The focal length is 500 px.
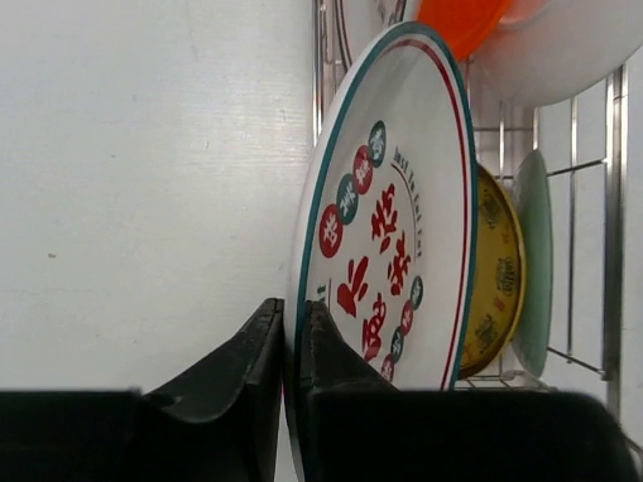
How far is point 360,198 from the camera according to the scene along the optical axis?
0.598ft

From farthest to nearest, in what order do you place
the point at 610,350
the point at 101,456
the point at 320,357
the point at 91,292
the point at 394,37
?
1. the point at 91,292
2. the point at 610,350
3. the point at 394,37
4. the point at 320,357
5. the point at 101,456

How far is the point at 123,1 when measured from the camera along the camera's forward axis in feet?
1.38

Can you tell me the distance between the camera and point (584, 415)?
1.31 inches

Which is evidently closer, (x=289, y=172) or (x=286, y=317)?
(x=286, y=317)

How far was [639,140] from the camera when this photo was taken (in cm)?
42.7

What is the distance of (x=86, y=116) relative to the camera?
417 mm

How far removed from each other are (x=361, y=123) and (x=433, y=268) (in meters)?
0.09

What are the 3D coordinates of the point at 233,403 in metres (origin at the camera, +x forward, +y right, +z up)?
(0.071, -0.013, -0.024)

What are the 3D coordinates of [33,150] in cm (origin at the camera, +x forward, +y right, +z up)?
(41.7, -24.5, 7.7)

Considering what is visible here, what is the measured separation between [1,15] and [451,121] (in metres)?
0.41

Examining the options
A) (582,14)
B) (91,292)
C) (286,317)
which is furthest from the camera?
(91,292)

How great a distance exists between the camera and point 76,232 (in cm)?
41.9

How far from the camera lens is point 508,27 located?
0.981 feet

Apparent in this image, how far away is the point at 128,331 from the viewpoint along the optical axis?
0.42m

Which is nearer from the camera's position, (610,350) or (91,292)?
(610,350)

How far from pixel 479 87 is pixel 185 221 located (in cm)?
27.1

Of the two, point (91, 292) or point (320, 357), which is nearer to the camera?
point (320, 357)

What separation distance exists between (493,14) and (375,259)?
0.18 meters

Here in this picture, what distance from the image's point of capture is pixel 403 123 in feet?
0.63

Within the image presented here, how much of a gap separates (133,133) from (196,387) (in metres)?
0.38

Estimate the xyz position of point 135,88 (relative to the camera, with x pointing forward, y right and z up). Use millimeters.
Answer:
(420, -157, 129)

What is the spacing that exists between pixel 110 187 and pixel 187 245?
82 mm
